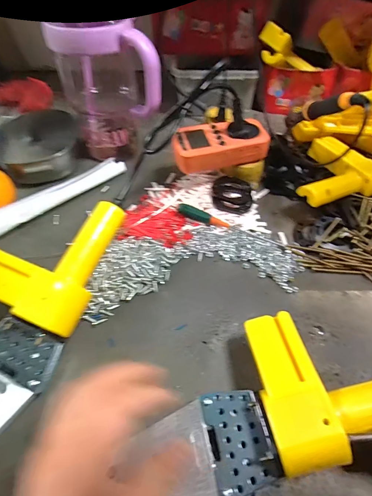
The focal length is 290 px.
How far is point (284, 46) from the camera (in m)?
0.507
